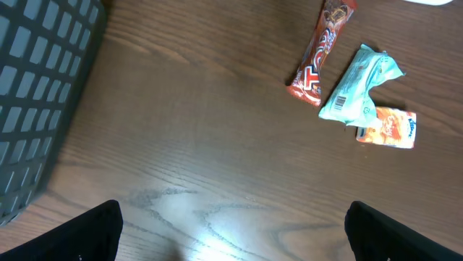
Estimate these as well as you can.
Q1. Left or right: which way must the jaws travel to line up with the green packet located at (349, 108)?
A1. Right

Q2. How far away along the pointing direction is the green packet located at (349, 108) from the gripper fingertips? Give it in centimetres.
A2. 24.2 cm

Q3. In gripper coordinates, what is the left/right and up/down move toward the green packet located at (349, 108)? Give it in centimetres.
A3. Right: 16.5 cm, then down: 4.5 cm

